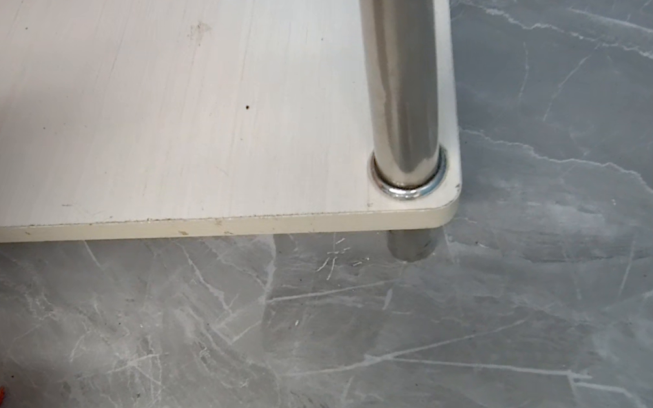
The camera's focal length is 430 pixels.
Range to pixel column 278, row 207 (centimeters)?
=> Roughly 18.4 centimeters from the viewpoint.
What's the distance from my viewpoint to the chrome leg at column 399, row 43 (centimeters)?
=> That's 12.0 centimeters.
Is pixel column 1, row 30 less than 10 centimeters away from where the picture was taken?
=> No
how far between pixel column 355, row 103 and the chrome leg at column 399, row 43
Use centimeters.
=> Around 8.2 centimeters.
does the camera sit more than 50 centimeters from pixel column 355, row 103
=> No
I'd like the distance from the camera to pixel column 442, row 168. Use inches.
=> 7.0 inches, roughly.
